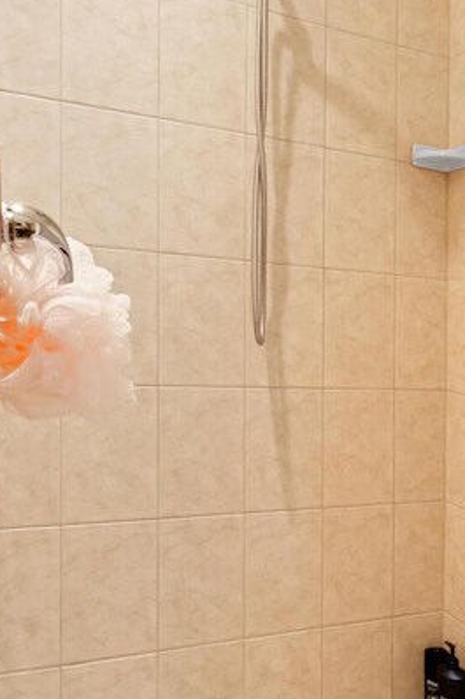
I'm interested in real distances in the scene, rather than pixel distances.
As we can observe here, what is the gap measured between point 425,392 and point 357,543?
407 millimetres

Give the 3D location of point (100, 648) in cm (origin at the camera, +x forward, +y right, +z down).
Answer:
(150, -26, 62)

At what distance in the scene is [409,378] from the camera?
5.72 ft

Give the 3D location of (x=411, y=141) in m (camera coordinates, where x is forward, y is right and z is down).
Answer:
(1.75, 0.44, -0.50)

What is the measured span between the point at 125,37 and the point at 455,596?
1.45m

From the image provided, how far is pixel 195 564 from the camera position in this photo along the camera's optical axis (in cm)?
157

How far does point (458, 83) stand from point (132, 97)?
79 cm

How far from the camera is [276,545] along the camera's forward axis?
5.32 feet

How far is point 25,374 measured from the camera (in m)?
0.60

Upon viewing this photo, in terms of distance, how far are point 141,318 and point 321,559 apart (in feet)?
2.25

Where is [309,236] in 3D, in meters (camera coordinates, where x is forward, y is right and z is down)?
(1.65, 0.18, -0.25)

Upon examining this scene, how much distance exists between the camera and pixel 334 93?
168 centimetres

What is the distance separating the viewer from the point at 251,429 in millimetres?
1613

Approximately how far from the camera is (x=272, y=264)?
163cm

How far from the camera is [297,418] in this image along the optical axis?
1.64 metres

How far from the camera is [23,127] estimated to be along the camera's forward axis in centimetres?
148

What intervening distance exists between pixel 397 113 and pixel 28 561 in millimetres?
1291

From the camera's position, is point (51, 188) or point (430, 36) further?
point (430, 36)

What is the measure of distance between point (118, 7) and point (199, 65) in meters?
0.18
